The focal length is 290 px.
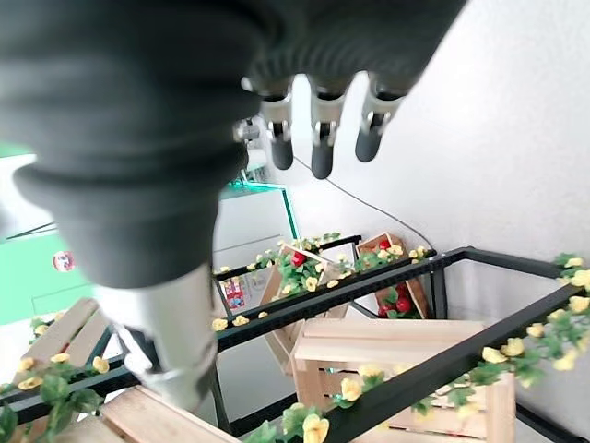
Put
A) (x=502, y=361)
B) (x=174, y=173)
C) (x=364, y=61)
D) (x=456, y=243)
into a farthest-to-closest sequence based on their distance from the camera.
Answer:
(x=456, y=243), (x=502, y=361), (x=364, y=61), (x=174, y=173)

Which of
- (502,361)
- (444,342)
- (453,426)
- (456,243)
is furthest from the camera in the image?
(456,243)

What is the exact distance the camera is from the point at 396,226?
1301 mm

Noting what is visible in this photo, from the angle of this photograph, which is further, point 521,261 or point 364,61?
point 521,261

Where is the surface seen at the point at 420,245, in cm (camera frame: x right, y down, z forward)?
(56.9, 4.5, 119.4)

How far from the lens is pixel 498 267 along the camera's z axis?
0.913 metres

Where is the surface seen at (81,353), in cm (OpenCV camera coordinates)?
(-56.3, 33.1, 81.4)

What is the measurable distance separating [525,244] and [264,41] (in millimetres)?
1036

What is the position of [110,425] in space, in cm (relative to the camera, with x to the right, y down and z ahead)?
(-31.9, 35.2, 53.6)

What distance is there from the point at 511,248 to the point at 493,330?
1.487ft

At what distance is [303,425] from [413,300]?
1048 mm

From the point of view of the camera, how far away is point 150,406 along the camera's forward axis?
555 millimetres

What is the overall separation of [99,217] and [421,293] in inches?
52.87

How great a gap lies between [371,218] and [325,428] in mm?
1206

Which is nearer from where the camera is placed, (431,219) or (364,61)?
(364,61)

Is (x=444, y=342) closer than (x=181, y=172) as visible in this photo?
No

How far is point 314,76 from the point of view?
3.61 inches

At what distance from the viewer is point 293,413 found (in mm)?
423

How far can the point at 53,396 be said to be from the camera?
57.3 cm

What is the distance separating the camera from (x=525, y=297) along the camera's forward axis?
0.860 m

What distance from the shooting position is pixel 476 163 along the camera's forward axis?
0.906 meters

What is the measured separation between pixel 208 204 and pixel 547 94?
0.971 m

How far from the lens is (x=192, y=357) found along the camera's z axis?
91 millimetres
